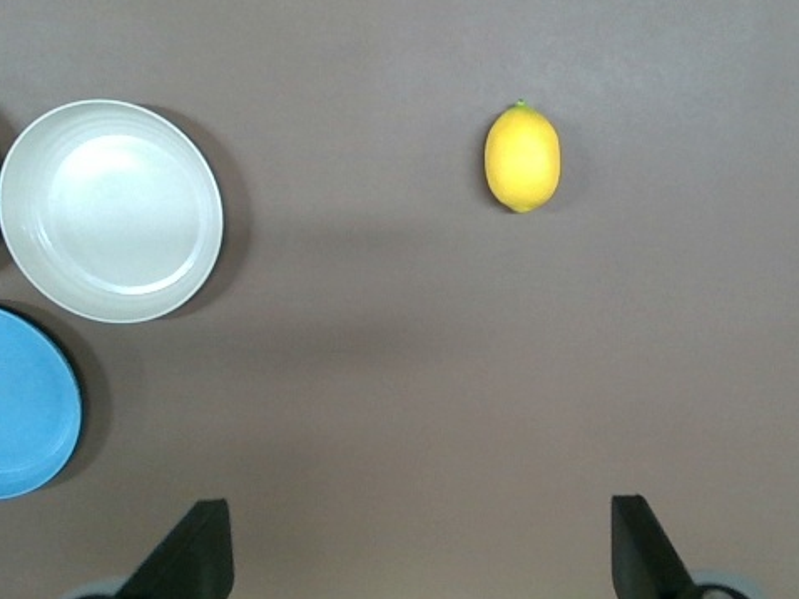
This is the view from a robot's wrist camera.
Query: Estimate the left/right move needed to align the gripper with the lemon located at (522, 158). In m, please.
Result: For the lemon located at (522, 158): 0.061 meters right.
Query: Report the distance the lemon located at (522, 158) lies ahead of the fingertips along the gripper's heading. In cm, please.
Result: About 38.2 centimeters, forward only.
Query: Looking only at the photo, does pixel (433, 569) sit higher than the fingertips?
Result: No.
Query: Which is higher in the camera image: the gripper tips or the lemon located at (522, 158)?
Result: In the camera image, the lemon located at (522, 158) appears higher than the gripper tips.
